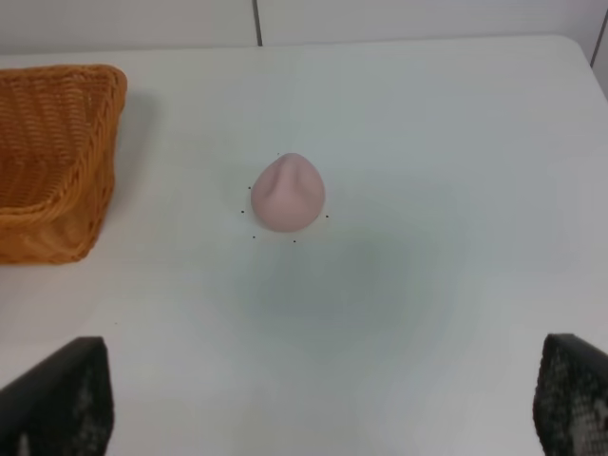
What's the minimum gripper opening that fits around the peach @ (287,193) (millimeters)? 68 millimeters
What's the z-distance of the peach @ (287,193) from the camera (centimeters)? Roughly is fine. 48 centimeters
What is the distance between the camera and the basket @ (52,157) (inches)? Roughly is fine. 22 inches
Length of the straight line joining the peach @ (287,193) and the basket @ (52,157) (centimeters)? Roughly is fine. 24 centimeters
